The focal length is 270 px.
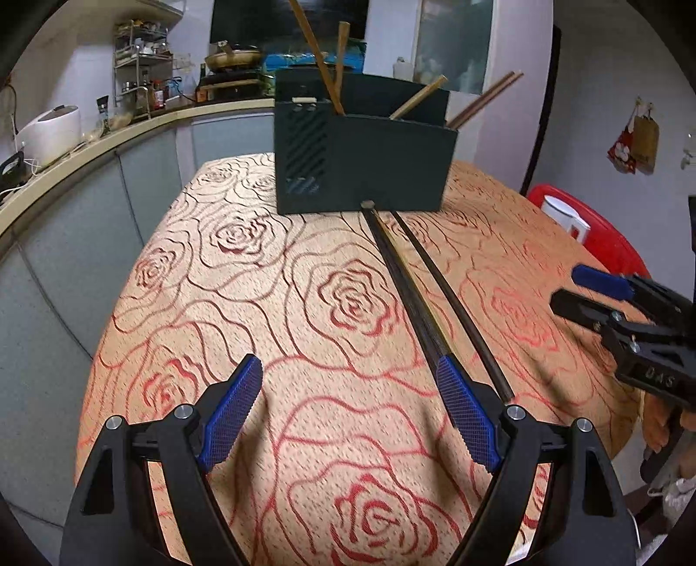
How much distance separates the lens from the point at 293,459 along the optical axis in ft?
0.362

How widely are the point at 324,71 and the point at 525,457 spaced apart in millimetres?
279

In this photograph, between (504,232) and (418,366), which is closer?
(418,366)

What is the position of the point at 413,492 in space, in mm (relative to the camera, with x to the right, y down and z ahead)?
(32, 99, 100)

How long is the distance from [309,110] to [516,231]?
0.314 meters

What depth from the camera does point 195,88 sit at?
3.319 ft

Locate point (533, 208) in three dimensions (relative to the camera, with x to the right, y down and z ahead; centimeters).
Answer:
(37.9, -16.4, 43.1)

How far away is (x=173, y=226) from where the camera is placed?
25.9 centimetres

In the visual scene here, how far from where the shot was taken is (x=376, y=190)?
292mm

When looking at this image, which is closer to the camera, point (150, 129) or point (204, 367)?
point (204, 367)

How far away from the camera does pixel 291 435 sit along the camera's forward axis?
12.0 centimetres

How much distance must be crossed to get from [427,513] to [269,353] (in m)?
0.128

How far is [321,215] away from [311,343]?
0.171 m

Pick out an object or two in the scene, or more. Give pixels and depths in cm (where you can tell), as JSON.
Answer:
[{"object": "utensil holder", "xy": [366, 161], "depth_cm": 26.4}, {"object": "single dark chopstick", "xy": [453, 301], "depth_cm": 20.2}, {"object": "rice cooker", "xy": [50, 133]}, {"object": "red stool", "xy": [609, 235]}, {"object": "white jug", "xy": [566, 216], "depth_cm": 56.9}, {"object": "bench", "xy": [261, 305], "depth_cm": 18.5}]

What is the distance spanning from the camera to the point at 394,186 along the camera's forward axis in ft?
0.960

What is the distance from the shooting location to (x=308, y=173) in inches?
10.24

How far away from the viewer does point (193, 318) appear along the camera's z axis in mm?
168

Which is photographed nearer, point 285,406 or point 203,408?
point 203,408
